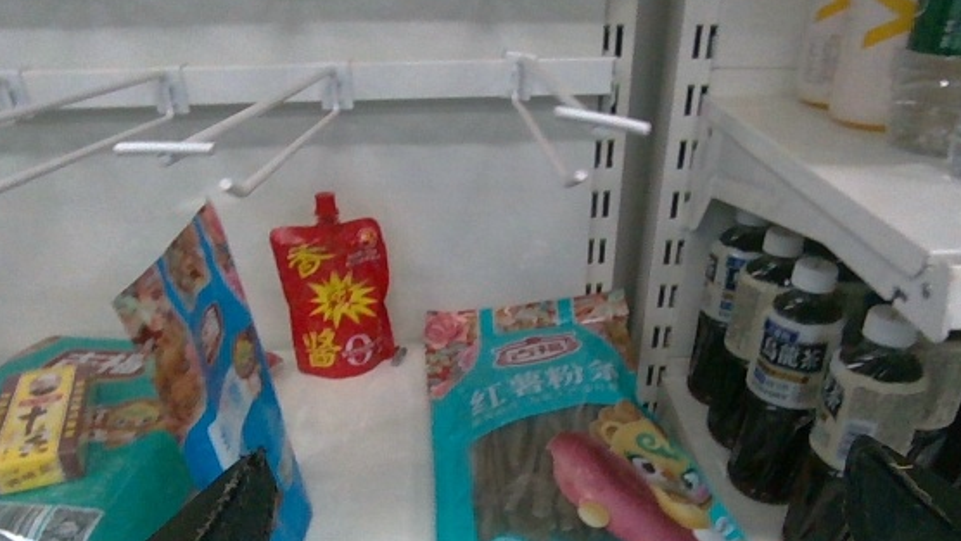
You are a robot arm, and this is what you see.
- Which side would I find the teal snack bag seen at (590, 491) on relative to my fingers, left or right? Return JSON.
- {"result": "right"}
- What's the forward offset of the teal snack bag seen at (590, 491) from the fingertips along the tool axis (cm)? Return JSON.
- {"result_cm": 26.3}
